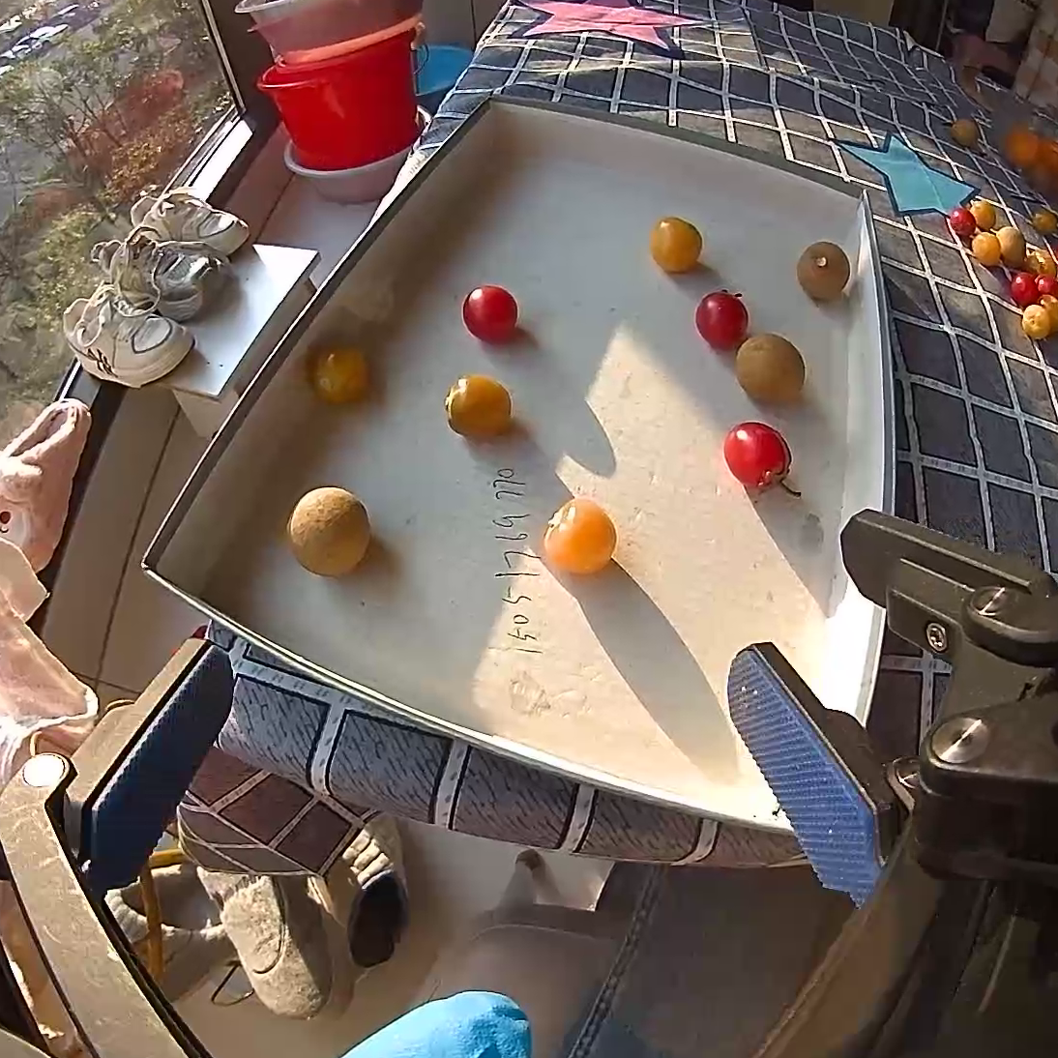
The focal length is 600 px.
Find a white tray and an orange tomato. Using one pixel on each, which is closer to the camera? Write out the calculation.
White tray: pixel (871, 352), depth ~ 19.5 cm
Orange tomato: pixel (580, 535), depth ~ 17.1 cm
Depths: 17.1 < 19.5
Answer: orange tomato
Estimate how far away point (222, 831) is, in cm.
22.2
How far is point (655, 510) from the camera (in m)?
0.192
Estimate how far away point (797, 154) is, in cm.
30.5
